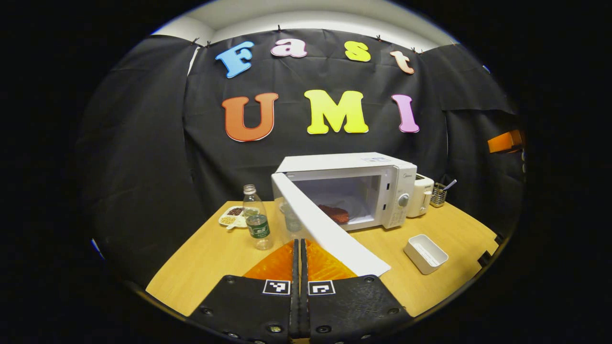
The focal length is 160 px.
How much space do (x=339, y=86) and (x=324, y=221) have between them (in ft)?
2.806

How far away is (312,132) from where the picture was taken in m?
0.762

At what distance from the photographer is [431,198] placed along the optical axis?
1.682 ft

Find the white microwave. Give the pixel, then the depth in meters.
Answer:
(351, 188), 0.597 meters

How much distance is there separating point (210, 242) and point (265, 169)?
0.487 metres

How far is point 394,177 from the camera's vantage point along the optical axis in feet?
1.202

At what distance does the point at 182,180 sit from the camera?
0.631 m

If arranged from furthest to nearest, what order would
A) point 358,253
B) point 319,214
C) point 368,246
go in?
1. point 368,246
2. point 319,214
3. point 358,253

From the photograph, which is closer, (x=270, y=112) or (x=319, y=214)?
(x=319, y=214)

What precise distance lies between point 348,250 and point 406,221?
48.2 cm

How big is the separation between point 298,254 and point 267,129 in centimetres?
73.1

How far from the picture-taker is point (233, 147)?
2.380ft

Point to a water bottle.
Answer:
(256, 220)

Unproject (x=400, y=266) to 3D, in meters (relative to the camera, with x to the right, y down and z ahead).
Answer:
(0.241, 0.259, 0.256)

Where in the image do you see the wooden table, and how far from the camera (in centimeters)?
[205, 258], 31.0 centimeters

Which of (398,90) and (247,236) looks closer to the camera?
(247,236)

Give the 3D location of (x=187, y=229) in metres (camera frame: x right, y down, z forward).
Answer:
(-0.660, 0.354, 0.630)

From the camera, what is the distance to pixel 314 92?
2.356ft

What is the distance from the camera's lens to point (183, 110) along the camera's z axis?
0.598 metres

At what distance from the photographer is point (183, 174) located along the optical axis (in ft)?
2.088
